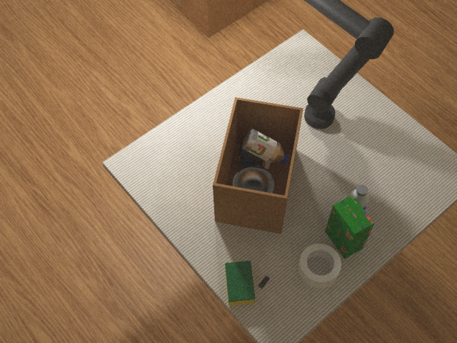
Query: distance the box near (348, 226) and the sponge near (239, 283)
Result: 1.1 ft
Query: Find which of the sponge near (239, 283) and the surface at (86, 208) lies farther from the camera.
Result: the surface at (86, 208)
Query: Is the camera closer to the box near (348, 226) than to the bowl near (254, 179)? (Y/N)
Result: Y
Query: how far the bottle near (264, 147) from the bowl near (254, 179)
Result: 0.5 ft
